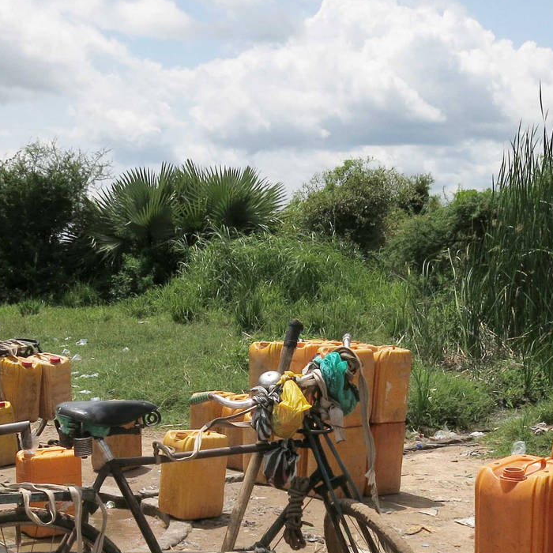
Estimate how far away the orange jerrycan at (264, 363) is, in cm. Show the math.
Opposite edges: (256, 341), (256, 385)
Actual size ≈ 29.5 cm
Size in the image = 385 - 341 = 44 px
Focal length ≈ 1020 px
Distance = focal length × actual size / size in the image = 1020 × 29.5 / 44 = 683.9 cm
